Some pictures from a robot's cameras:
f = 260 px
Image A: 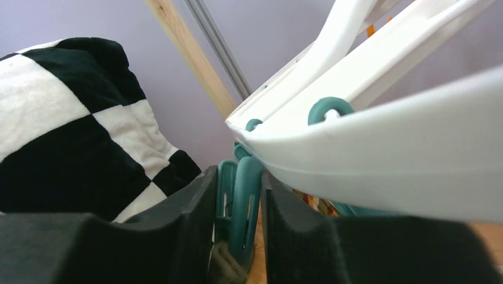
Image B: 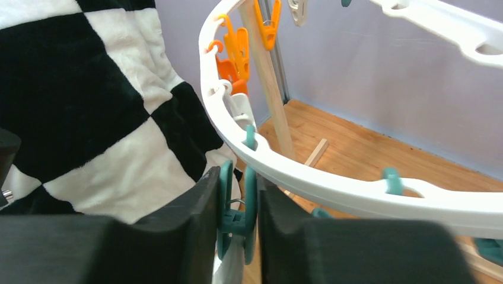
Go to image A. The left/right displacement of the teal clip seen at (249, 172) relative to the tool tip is 0.006 m to the right.
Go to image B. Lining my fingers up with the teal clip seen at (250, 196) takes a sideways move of 0.007 m to the right.
